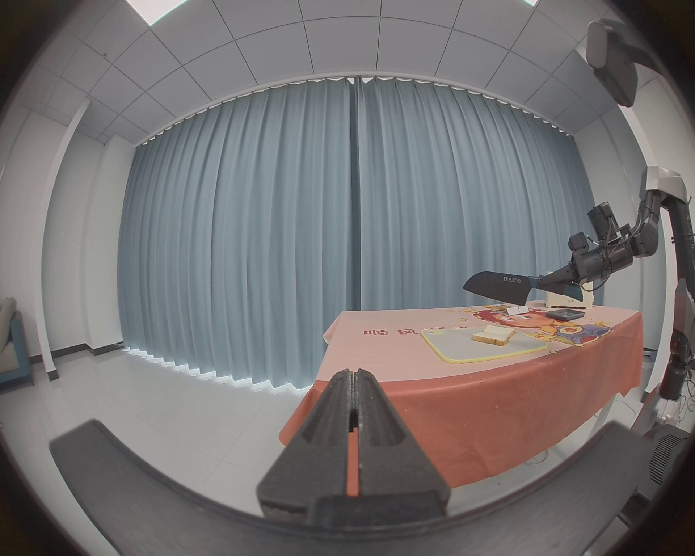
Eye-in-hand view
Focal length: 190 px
Estimate, in the real 3D scene, the distance from the spot at (326, 318) to the spot at (442, 162). I need it in m. No need to be exact.
roughly 1.5 meters
What's the depth of the spot at (293, 249) in this frame (m)? No need to be exact.
Roughly 1.3 meters from the viewpoint.
Pick the nearer of the spot at (442, 162) and the spot at (219, 416).
The closer one is the spot at (219, 416).
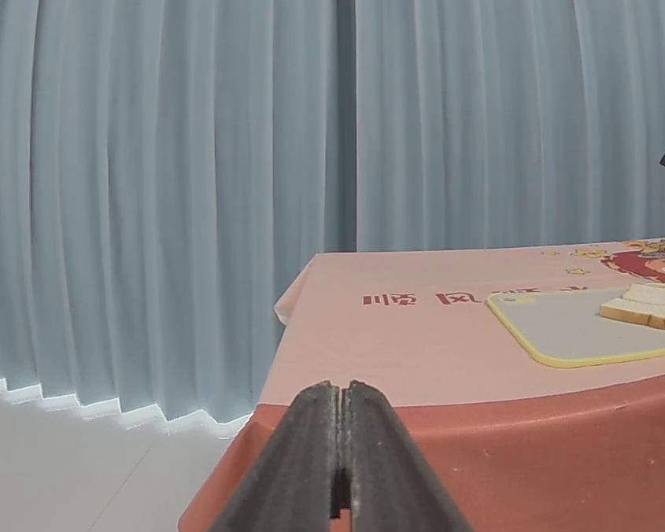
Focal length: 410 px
Estimate, in the real 3D scene, the distance from the spot at (397, 131) to the spot at (265, 190). I need it in m. No need to be exact.
roughly 0.5 meters
What's the depth of the spot at (397, 131) in this frame (m)? No need to be exact.
Roughly 1.2 meters from the viewpoint.
Pick the nearer of the spot at (568, 340) and the spot at (346, 227).
The closer one is the spot at (568, 340).
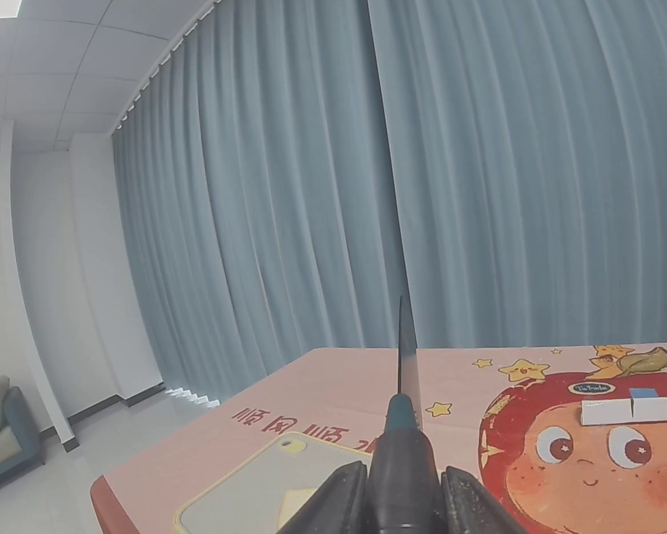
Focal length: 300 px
Estimate, in the real 3D scene, the distance from the spot at (529, 314) to the spot at (199, 358). I need it in m. No need to be exact.
roughly 2.3 meters
What's the depth of the spot at (500, 266) in this frame (m)? No need to be exact.
Roughly 0.9 meters from the viewpoint.
Pick the nearer of the spot at (529, 314) and the spot at (151, 402).
The closer one is the spot at (529, 314).
